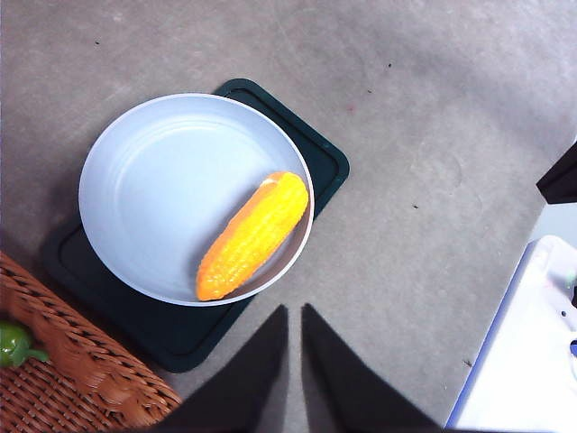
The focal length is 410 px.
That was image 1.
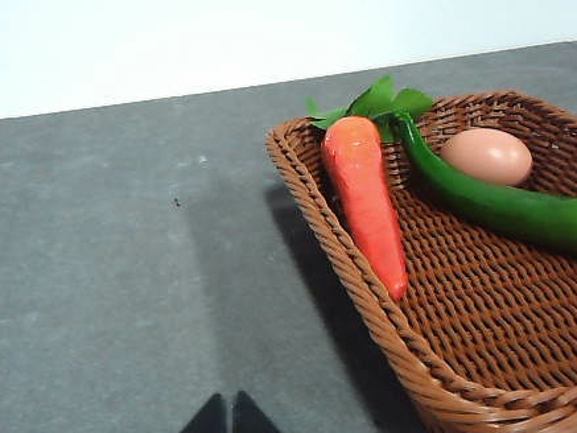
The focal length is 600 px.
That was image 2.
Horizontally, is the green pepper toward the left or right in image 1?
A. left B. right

A.

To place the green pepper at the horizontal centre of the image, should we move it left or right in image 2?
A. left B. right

A.

